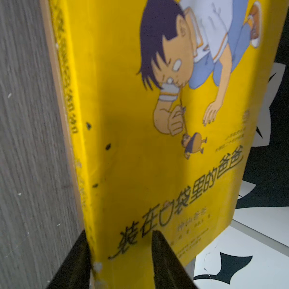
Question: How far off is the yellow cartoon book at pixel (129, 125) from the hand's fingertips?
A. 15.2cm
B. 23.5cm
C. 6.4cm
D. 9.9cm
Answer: C.

